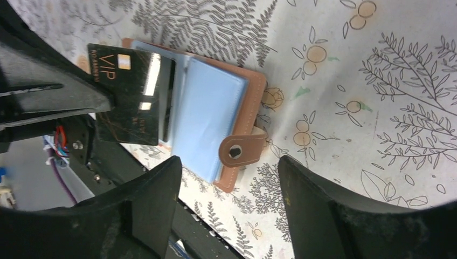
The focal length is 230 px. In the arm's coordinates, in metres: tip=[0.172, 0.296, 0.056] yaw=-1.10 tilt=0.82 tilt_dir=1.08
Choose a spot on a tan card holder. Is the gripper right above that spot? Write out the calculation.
Tan card holder: at (242, 145)
Where the gripper would land: (234, 158)
Offset right in the picture ≈ 0.002 m
Offset up in the picture ≈ 0.007 m
Picture right, in the arm's axes = (cos(yaw), sin(yaw)) = (cos(-1.10), sin(-1.10)) = (0.454, -0.891)
Picture up, in the arm's axes = (-sin(yaw), cos(yaw)) = (0.891, 0.454)
Move = offset right · picture right + offset up · picture up = 0.002 · (0.454, -0.891) + 0.007 · (0.891, 0.454) = (0.007, 0.001) m
Target = tip + move = (0.172, 0.296) + (0.007, 0.001) = (0.179, 0.297) m
Distance to move = √(0.007² + 0.001²) = 0.007 m
Lined up (within 0.02 m)? 0.007 < 0.02, so yes
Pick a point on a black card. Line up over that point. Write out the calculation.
Black card: at (127, 69)
Where the gripper would land: (234, 158)
Offset right in the picture ≈ -0.093 m
Offset up in the picture ≈ 0.058 m
Picture right, in the arm's axes = (cos(yaw), sin(yaw)) = (cos(-1.10), sin(-1.10)) = (0.454, -0.891)
Picture up, in the arm's axes = (-sin(yaw), cos(yaw)) = (0.891, 0.454)
Move = offset right · picture right + offset up · picture up = -0.093 · (0.454, -0.891) + 0.058 · (0.891, 0.454) = (0.009, 0.109) m
Target = tip + move = (0.172, 0.296) + (0.009, 0.109) = (0.181, 0.405) m
Distance to move = √(0.009² + 0.109²) = 0.109 m
Lined up before moving (within 0.02 m)? 0.109 ≥ 0.02, so no
